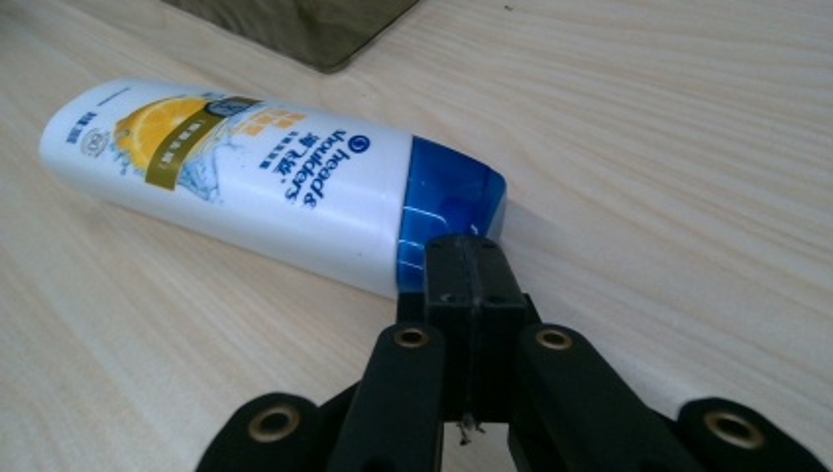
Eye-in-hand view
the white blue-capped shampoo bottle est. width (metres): 0.052
